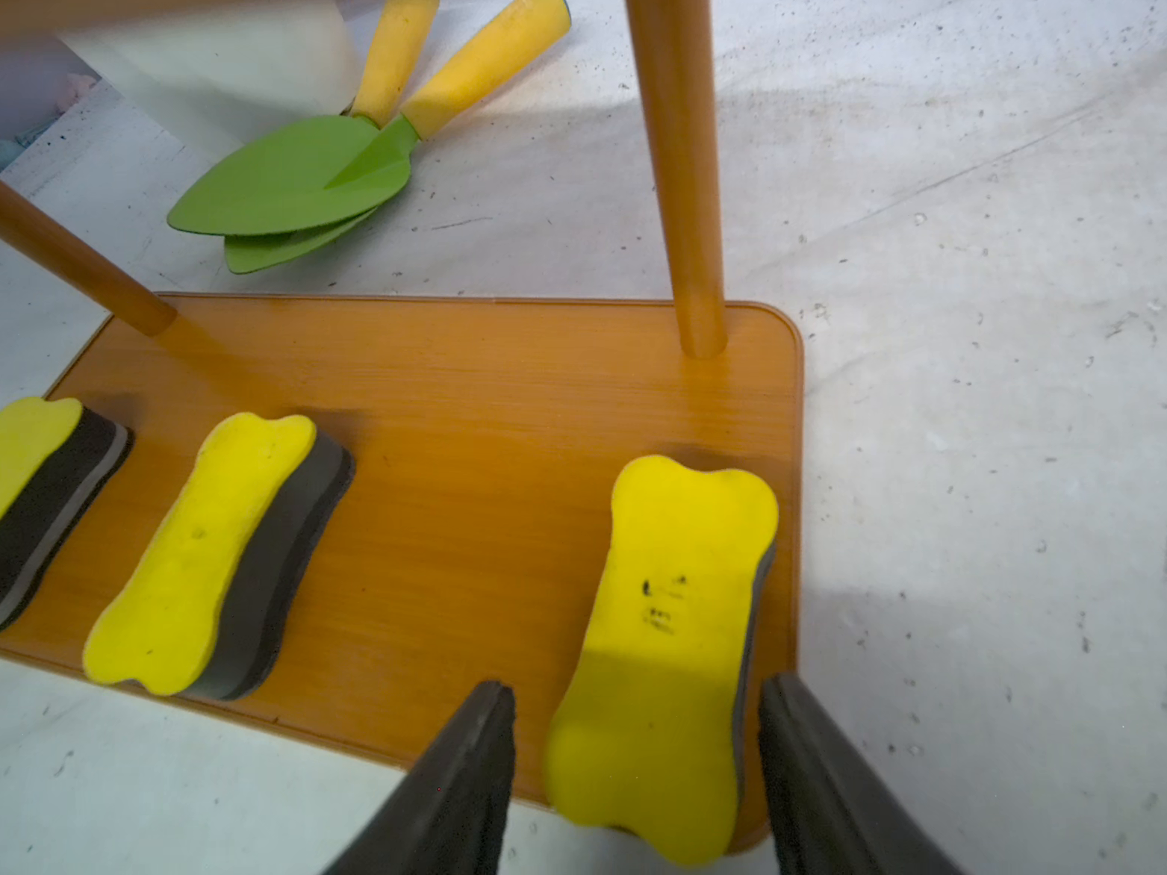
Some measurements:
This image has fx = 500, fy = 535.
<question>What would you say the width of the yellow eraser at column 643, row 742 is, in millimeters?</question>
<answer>33 millimeters</answer>
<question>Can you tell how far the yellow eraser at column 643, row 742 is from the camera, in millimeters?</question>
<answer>95 millimeters</answer>
